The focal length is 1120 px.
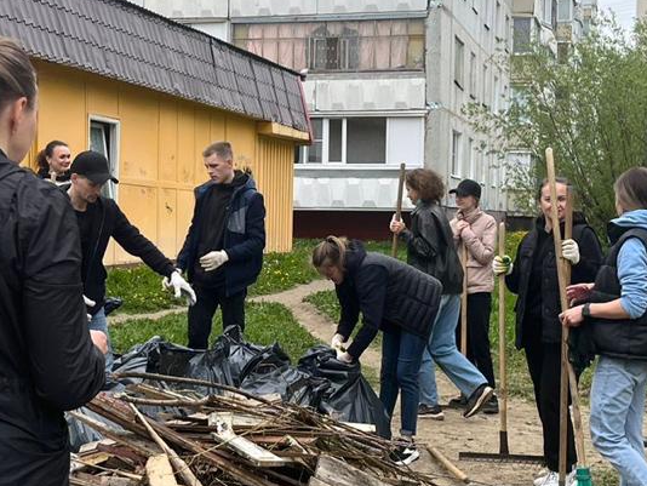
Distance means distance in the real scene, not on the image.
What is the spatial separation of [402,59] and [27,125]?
30.9m

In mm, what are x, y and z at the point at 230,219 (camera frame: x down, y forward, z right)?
(-184, 8900, -740)

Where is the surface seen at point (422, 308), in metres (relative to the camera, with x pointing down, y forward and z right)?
(0.43, 7.43, 0.65)

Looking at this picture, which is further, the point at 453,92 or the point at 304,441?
the point at 453,92

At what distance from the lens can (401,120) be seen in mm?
32912

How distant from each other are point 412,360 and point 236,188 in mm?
2246

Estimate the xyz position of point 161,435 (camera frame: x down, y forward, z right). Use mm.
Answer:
(996, 5774, -838)

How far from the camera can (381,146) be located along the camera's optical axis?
109ft

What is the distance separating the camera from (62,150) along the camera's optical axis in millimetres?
7867

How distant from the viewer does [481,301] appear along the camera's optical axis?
10183mm

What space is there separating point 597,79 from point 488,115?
2.53m

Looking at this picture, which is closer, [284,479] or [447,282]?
[284,479]

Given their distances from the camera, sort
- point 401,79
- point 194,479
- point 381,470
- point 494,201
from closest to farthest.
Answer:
point 194,479 < point 381,470 < point 401,79 < point 494,201

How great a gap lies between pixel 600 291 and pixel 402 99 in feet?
89.0

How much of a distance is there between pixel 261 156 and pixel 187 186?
403cm

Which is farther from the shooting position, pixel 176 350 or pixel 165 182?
pixel 165 182

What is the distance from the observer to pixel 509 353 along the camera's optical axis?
44.3 ft

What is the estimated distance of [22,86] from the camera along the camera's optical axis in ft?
7.62

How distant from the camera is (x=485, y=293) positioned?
1018cm

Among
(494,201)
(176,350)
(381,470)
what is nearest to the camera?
(381,470)

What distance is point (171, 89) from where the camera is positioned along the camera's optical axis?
63.9 ft

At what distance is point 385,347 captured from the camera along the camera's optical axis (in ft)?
25.8

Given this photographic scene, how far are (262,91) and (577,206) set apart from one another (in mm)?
7019
